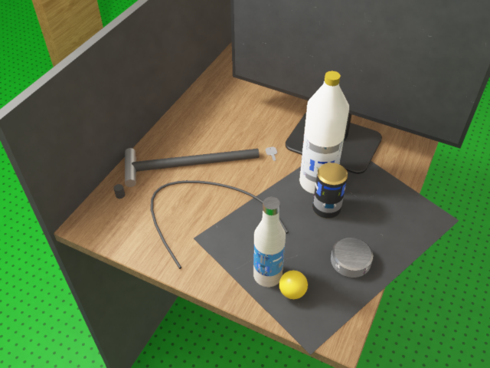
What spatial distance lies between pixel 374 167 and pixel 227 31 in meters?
0.671

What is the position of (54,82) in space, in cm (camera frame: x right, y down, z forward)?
(-37.2, -19.8, 103.1)

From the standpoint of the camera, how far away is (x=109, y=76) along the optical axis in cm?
118.2

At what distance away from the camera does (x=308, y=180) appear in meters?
1.240

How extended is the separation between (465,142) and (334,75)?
180.1cm

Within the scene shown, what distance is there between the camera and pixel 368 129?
140.4 centimetres

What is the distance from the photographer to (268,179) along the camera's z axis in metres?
1.296

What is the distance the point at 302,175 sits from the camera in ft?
4.114

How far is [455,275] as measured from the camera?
82.47 inches

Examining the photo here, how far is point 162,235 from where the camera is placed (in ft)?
3.849

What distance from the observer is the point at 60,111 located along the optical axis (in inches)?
42.24

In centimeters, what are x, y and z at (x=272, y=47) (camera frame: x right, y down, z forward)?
(6.5, -32.7, 127.1)

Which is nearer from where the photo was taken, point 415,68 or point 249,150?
point 415,68

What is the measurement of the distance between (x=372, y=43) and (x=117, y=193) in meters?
0.669

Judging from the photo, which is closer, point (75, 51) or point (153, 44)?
point (75, 51)

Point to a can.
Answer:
[329,190]

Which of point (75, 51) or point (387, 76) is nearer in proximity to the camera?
point (75, 51)

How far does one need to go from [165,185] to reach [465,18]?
29.13 inches
